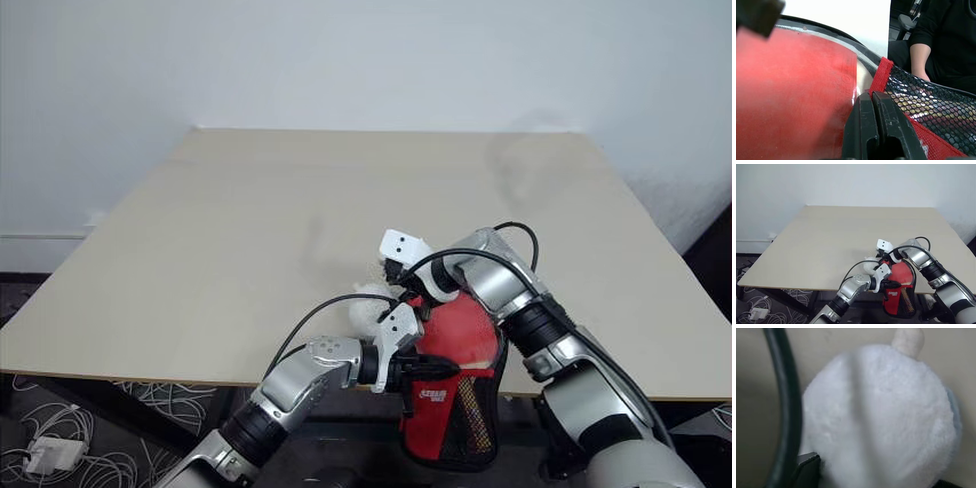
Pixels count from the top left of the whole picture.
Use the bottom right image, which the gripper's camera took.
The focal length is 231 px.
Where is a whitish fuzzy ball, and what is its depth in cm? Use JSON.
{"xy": [878, 445], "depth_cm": 8.5}
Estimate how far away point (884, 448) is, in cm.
8.5
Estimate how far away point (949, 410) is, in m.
0.096
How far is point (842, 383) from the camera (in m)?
0.090
